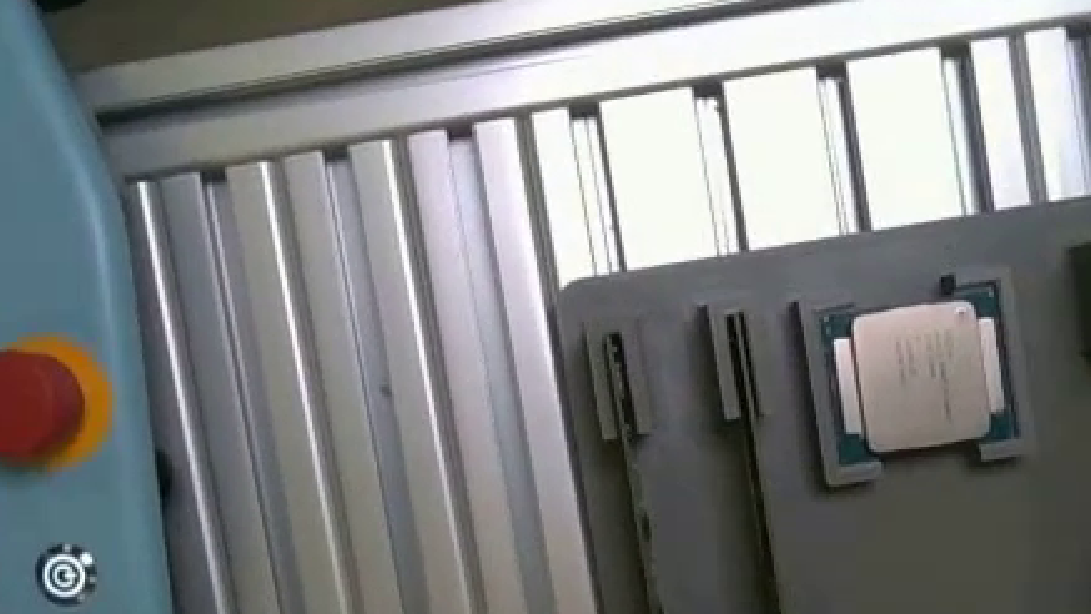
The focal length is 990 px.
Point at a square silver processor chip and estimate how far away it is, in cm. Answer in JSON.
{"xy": [919, 353], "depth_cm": 29.2}
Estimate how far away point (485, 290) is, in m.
0.316
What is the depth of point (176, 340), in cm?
31.5
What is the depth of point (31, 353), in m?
0.258
